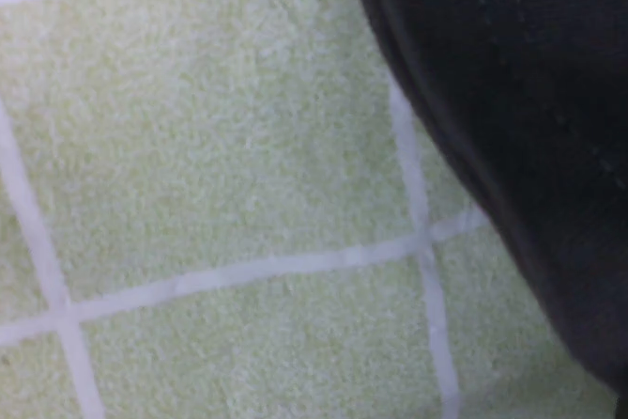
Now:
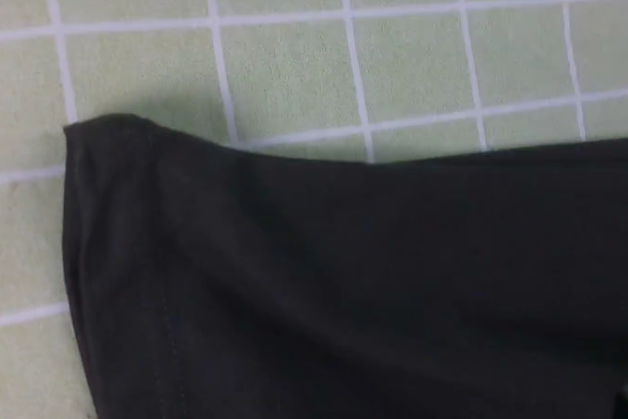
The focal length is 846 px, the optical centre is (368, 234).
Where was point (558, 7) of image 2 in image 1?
out of view
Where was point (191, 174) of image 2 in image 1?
out of view
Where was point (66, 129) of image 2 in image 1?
out of view
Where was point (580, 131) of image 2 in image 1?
out of view
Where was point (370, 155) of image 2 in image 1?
out of view
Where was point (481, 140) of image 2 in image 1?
out of view
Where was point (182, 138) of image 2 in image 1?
out of view
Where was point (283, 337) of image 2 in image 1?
out of view
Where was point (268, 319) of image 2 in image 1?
out of view
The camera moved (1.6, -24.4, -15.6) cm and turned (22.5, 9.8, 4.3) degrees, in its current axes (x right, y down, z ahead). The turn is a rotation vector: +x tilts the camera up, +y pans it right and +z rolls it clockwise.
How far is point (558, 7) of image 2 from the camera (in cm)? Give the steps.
Match in image 1: out of view, so can't triangulate
Depth ≈ 32.7 cm
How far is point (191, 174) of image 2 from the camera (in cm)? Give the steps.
Match in image 1: out of view, so can't triangulate
Depth ≈ 25.1 cm
